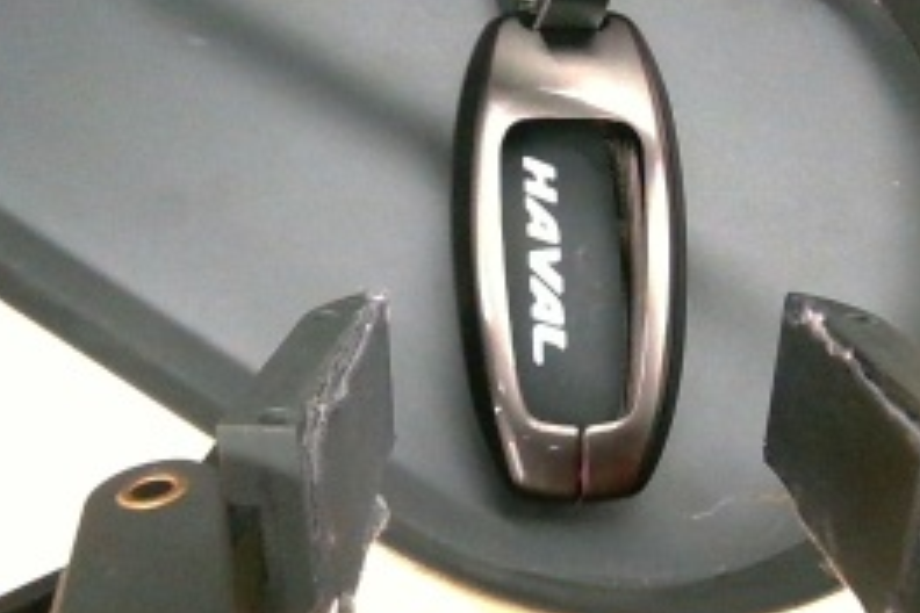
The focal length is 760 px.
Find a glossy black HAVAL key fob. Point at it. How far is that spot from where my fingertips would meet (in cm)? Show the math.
Where the fingertips would meet: at (581, 367), depth ≈ 11.2 cm
Glossy black HAVAL key fob: at (569, 297), depth ≈ 13.7 cm
Ahead = object depth - fingertip depth = 13.7 - 11.2 = 2.5 cm
Right of the fingertips ≈ 0.0 cm
Down from the fingertips ≈ -1.1 cm
Distance = √(ahead² + right² + down²) = √(2.5² + 0.0² + (-1.1)²) = 2.7 cm
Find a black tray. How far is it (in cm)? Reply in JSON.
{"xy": [123, 95], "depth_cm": 15.0}
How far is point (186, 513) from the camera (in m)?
0.064
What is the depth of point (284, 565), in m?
0.072
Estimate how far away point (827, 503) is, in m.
0.090
